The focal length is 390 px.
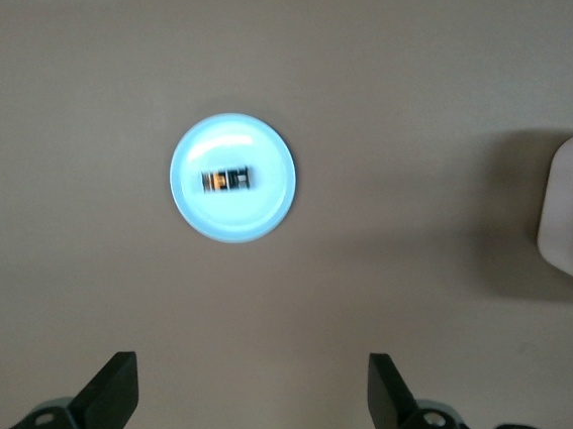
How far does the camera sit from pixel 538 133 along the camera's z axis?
572 millimetres

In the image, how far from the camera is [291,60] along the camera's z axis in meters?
0.56

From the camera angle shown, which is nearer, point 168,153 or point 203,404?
point 168,153

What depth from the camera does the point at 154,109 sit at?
58.0 cm

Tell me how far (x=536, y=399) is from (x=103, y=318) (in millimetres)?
722

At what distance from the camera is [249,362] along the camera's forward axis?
638 millimetres

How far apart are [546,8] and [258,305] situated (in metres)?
0.59

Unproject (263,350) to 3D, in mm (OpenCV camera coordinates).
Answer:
(-38, 224, 635)

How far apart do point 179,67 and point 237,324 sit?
1.328ft

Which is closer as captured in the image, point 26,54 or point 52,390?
point 26,54

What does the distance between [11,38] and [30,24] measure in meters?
0.04

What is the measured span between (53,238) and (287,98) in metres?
0.43

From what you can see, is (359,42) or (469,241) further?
(469,241)

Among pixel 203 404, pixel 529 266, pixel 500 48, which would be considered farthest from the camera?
pixel 203 404

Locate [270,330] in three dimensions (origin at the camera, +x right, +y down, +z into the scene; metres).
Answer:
(-0.027, 0.188, 0.629)

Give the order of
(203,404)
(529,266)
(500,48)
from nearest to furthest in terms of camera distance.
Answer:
(500,48) → (529,266) → (203,404)

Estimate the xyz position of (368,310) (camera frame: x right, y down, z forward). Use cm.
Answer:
(12.9, 15.2, 61.9)

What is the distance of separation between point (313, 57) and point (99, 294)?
0.50 metres

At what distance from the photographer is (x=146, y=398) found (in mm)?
654

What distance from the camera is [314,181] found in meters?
0.59

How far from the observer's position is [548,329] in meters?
0.62

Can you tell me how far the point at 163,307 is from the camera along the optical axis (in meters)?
0.63

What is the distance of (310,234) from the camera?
60.3 cm
